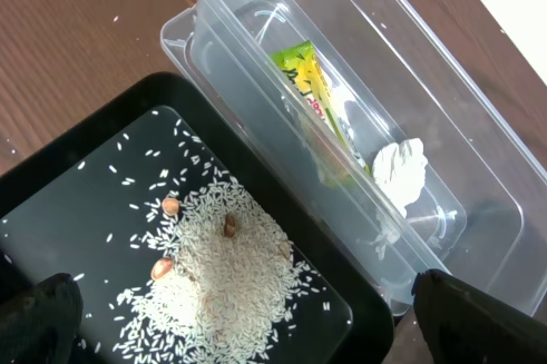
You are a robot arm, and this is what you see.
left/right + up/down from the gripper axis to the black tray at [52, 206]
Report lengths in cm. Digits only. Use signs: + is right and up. -14.0, -6.9
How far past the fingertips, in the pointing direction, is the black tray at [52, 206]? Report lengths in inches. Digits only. 6.0
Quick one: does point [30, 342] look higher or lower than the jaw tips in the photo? lower
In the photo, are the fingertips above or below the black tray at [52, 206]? below
